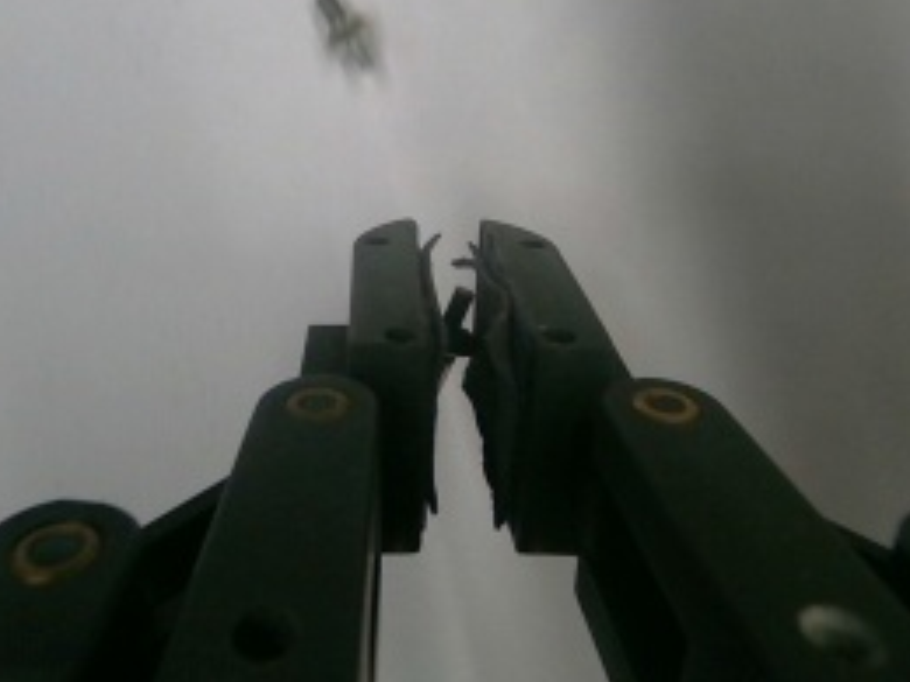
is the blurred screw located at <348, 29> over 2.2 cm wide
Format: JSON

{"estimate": false}

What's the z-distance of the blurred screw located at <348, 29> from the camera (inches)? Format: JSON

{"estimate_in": 5.5}

